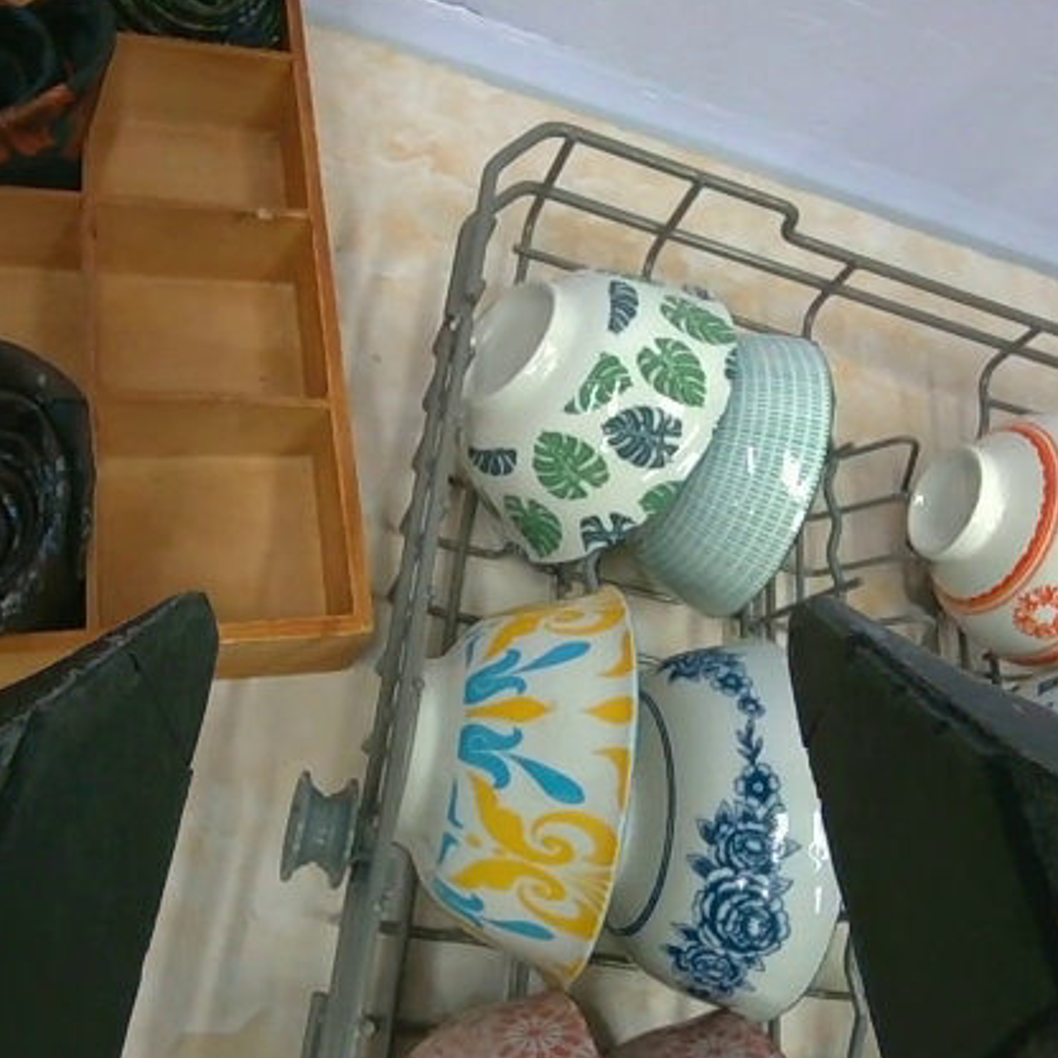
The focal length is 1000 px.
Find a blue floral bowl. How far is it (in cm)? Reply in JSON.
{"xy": [723, 911], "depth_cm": 27.0}
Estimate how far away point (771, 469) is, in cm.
33.0
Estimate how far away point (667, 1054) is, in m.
0.270
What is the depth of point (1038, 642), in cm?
38.3
